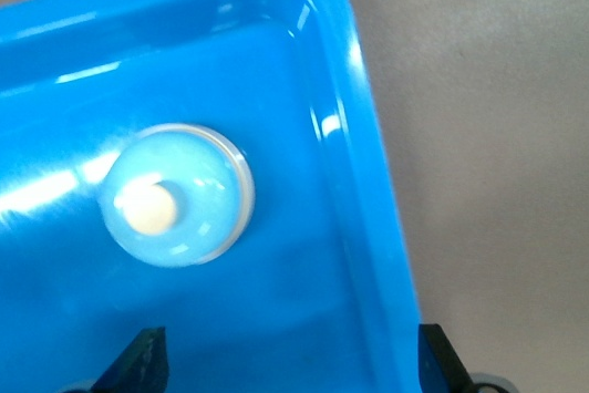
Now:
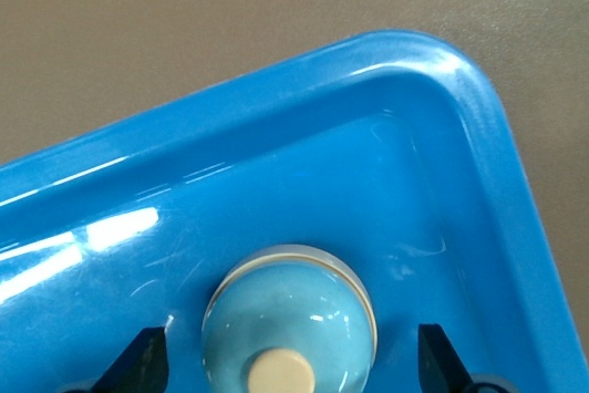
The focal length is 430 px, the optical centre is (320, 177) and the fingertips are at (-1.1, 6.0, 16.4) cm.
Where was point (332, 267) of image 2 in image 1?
[214, 140]
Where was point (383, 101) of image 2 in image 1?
[269, 8]
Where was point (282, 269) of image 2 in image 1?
[170, 132]
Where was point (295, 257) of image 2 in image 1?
[187, 130]
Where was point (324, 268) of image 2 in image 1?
[206, 138]
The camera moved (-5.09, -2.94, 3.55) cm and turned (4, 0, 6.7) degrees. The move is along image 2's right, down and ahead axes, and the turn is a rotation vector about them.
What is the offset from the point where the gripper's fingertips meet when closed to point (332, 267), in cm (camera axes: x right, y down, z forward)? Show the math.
In image 1: (214, 140)
Lens distortion: small
Without the rotation = (214, 140) rotated by (-4, 0, -6.7) degrees = (212, 183)
Parallax in x = 212 − 332 = -120 px
Pixels from centre = 212 − 320 = -108 px
Depth = (focal length × move right − pixels from centre × move ahead) / parallax = (430 × (-5.09) − (-108) × 3.55) / (-120) = (-2188.7 − (-383.4)) / (-120) = -1805.3 / (-120) = 15.0 cm
Right of the camera = (x − centre x) × depth / focal length = (332 − 320) × 15.0 / 430 = 0.4 cm
Down from the camera = (y − centre y) × depth / focal length = (267 − 177) × 15.0 / 430 = 3.1 cm
Offset = (right, down, depth) − fingertips = (0.4, 3.1, 15.0) − (-1.1, 6.0, 16.4) = (1.5, -2.9, -1.4) cm
Between the fingers? no
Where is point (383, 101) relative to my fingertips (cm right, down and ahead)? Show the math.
In image 1: (269, 8)
Lens distortion: small
Without the rotation = (269, 8) rotated by (-4, 0, -6.7) degrees = (253, 49)
Parallax in x = 253 − 383 = -130 px
Pixels from centre = 253 − 320 = -67 px
Depth = (focal length × move right − pixels from centre × move ahead) / parallax = (430 × (-5.09) − (-67) × 3.55) / (-130) = (-2188.7 − (-237.85)) / (-130) = -1950.85 / (-130) = 15.0 cm
Right of the camera = (x − centre x) × depth / focal length = (383 − 320) × 15.0 / 430 = 2.2 cm
Down from the camera = (y − centre y) × depth / focal length = (101 − 177) × 15.0 / 430 = -2.7 cm
Offset = (right, down, depth) − fingertips = (2.2, -2.7, 15.0) − (-1.1, 6.0, 16.4) = (3.3, -8.7, -1.4) cm
Between the fingers? no
